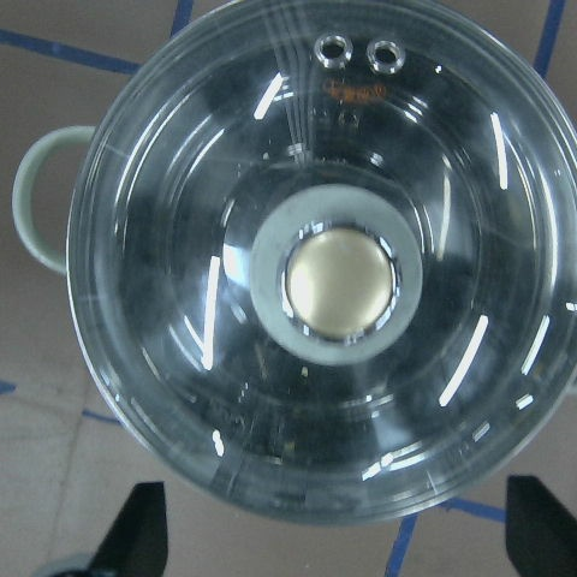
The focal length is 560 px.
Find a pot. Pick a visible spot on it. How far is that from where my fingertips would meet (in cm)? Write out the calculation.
Where the fingertips would meet: pixel (332, 489), depth ≈ 16.0 cm
Pot: pixel (329, 267), depth ≈ 19.7 cm
Ahead = object depth − fingertip depth = 19.7 − 16.0 = 3.7 cm
Right of the fingertips ≈ 0.2 cm
Down from the fingertips ≈ -6.5 cm
Distance = √(ahead² + right² + down²) = √(3.7² + 0.2² + (-6.5)²) = 7.5 cm
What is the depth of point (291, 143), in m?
0.326
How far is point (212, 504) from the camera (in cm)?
40.9
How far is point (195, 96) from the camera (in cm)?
26.4
